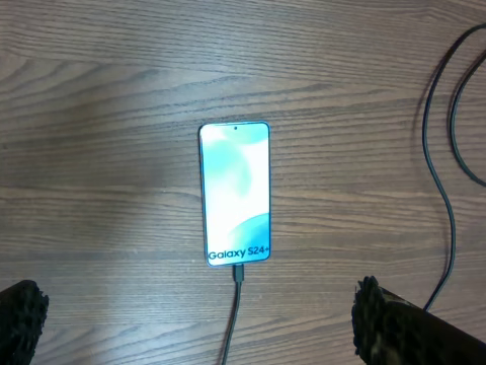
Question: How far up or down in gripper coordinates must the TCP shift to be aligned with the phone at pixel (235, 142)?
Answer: down: 0.042 meters

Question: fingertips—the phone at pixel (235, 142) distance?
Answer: 0.263 meters

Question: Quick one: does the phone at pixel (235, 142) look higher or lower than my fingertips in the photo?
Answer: higher

